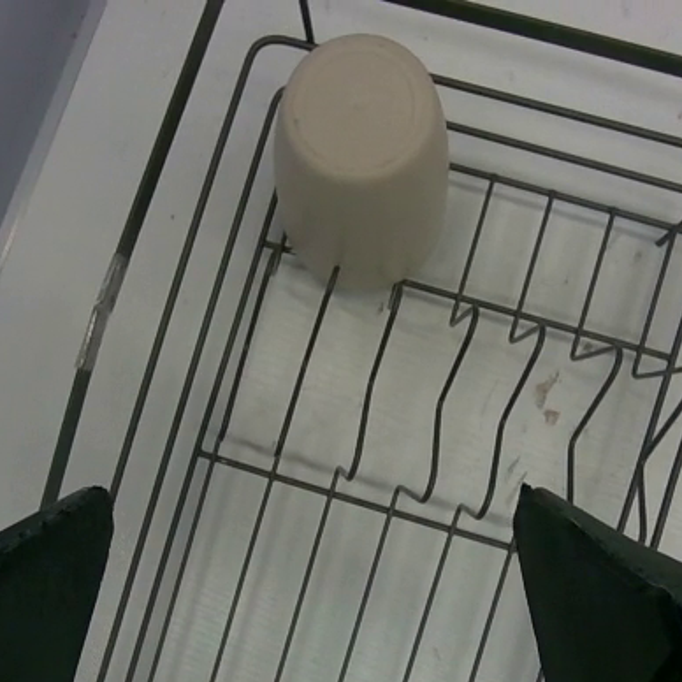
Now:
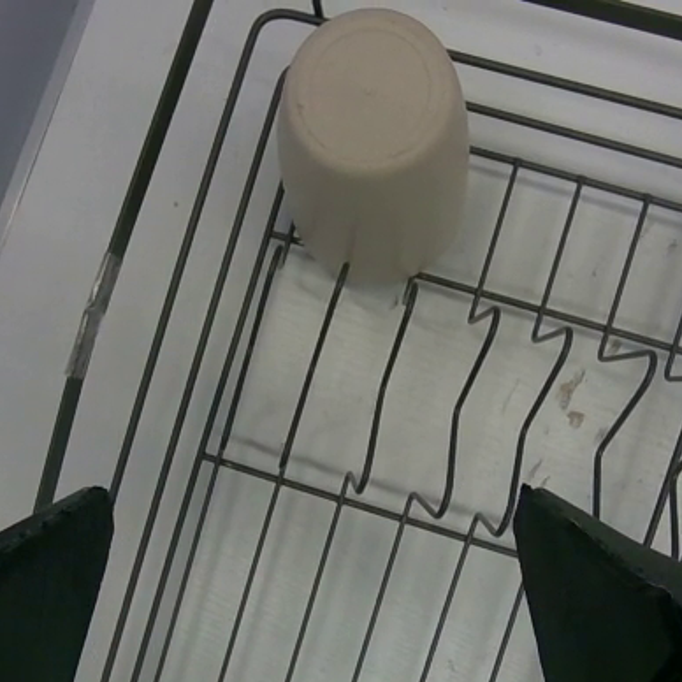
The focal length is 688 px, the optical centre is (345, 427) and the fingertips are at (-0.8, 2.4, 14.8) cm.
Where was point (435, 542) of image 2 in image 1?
[420, 533]
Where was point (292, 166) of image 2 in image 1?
[287, 175]
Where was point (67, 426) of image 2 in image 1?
[74, 420]
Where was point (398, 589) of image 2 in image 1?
[385, 579]
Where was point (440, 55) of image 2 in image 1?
[423, 75]
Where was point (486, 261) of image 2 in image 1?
[465, 268]
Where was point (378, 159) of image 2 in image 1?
[367, 168]
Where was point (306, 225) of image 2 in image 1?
[298, 233]
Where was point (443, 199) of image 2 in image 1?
[426, 207]
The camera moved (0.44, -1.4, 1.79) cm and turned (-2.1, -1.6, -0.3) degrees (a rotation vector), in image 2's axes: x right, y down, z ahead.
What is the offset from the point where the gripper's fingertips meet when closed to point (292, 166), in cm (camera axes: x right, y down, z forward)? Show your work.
In image 1: (287, 175)
Lens distortion: small
With the camera's turn undone = (287, 175) rotated by (2.1, 1.6, 0.3) degrees = (307, 146)
Parallax in y = 146 − 166 = -20 px
Pixels from centre = 146 − 427 = -281 px
Depth = (focal length × move down − pixels from centre × move ahead) ÷ parallax = (688 × (-1.4) − (-281) × 1.79) ÷ (-20) = (-963.2 − (-502.99)) ÷ (-20) = -460.21 ÷ (-20) = 23.0 cm
Right of the camera = (x − centre x) × depth ÷ focal length = (292 − 345) × 23.0 ÷ 688 = -1.8 cm
Down from the camera = (y − centre y) × depth ÷ focal length = (166 − 427) × 23.0 ÷ 688 = -8.7 cm
Offset = (right, down, depth) − fingertips = (-1.8, -8.7, 23.0) − (-0.8, 2.4, 14.8) = (-1.0, -11.1, 8.2) cm
Would closing now pinch that exact spot? no
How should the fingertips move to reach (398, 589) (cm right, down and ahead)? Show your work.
In image 1: (385, 579)
Lens distortion: small
With the camera's turn undone = (385, 579) rotated by (2.1, 1.6, 0.3) degrees = (403, 553)
Parallax in y = 553 − 589 = -36 px
Pixels from centre = 553 − 427 = 126 px
Depth = (focal length × move down − pixels from centre × move ahead) ÷ parallax = (688 × (-1.4) − 126 × 1.79) ÷ (-36) = (-963.2 − 225.54) ÷ (-36) = -1188.74 ÷ (-36) = 33.0 cm
Right of the camera = (x − centre x) × depth ÷ focal length = (398 − 345) × 33.0 ÷ 688 = 2.5 cm
Down from the camera = (y − centre y) × depth ÷ focal length = (589 − 427) × 33.0 ÷ 688 = 7.8 cm
Offset = (right, down, depth) − fingertips = (2.5, 7.8, 33.0) − (-0.8, 2.4, 14.8) = (3.3, 5.4, 18.2) cm
Would closing now pinch that exact spot? no
